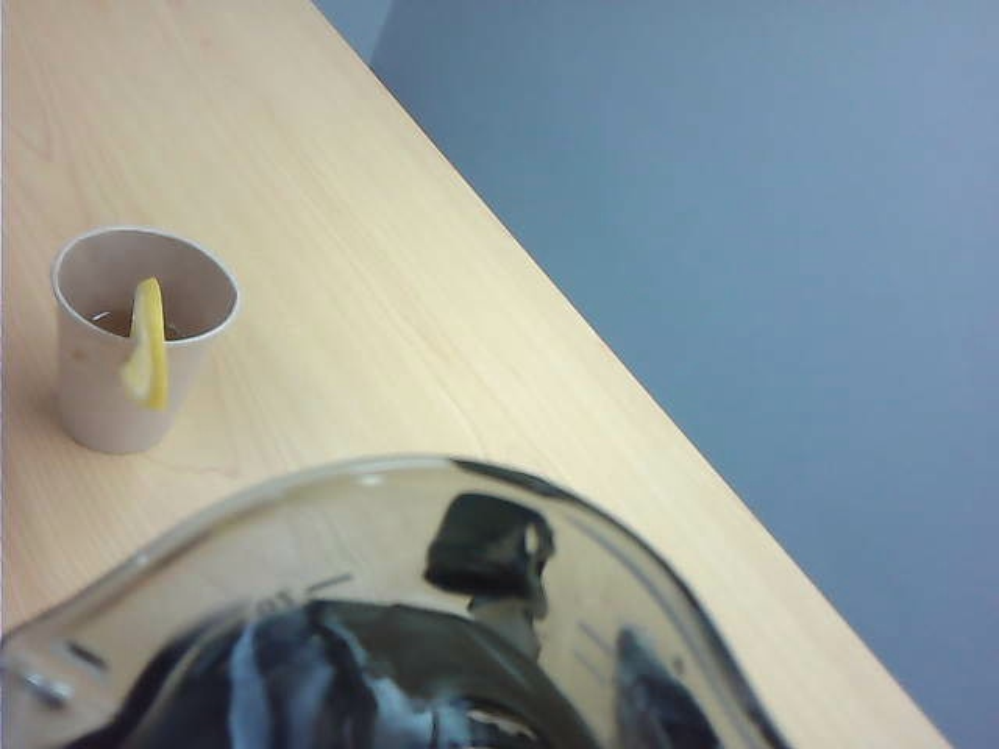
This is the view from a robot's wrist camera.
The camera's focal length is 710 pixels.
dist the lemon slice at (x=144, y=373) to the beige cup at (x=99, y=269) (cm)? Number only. 8.1
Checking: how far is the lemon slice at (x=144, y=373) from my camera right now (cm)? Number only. 27.9
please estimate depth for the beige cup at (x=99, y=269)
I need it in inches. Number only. 12.8
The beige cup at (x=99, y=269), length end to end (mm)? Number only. 108
